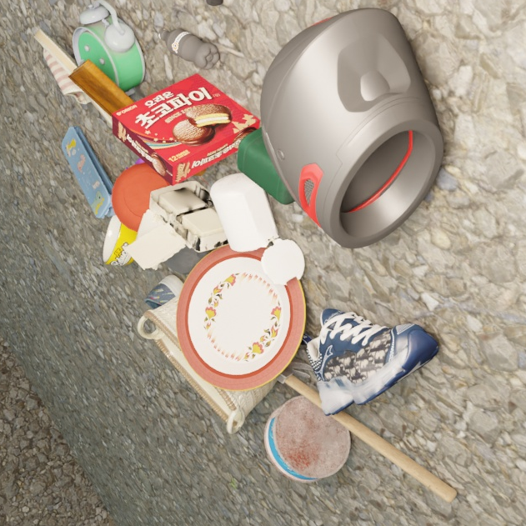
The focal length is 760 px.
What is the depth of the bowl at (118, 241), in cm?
147.3
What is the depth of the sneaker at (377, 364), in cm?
103.4
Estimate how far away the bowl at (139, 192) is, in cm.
127.3
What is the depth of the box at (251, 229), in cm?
110.2
